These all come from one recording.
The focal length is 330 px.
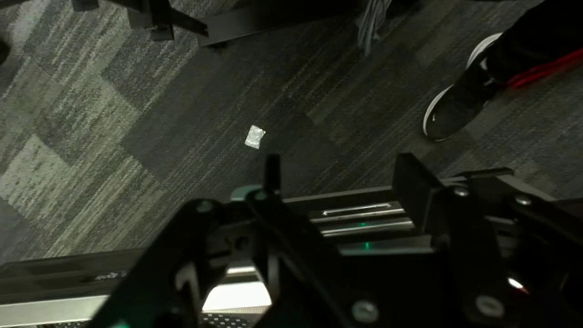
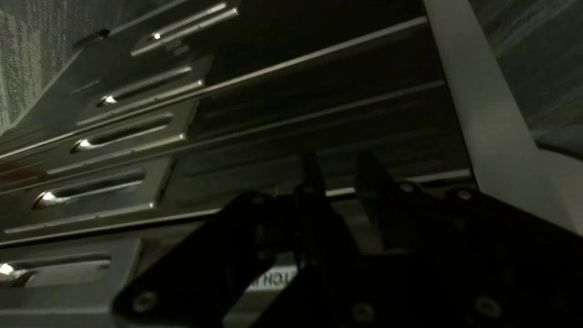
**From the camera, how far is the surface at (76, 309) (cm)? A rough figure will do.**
23

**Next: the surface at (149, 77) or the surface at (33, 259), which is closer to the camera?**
surface at (33, 259)

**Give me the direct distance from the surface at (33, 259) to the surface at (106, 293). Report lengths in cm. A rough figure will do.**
12

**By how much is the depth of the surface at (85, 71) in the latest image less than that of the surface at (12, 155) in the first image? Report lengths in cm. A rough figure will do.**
59

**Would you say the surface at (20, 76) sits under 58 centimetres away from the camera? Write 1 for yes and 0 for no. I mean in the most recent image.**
0

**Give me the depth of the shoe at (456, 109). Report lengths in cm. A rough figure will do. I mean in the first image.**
94

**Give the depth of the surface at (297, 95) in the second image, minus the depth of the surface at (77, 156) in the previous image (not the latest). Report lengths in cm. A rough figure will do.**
-87

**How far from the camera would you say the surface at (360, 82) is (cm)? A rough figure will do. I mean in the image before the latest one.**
99

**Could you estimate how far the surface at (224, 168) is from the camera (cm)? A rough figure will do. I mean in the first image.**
108

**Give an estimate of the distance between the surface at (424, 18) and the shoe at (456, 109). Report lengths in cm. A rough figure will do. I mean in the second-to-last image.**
27

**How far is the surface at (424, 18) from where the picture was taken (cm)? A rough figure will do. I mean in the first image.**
93

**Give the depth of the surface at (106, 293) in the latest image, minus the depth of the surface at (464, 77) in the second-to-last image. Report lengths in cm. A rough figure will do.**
-70

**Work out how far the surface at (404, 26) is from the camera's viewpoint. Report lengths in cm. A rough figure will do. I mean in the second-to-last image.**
94

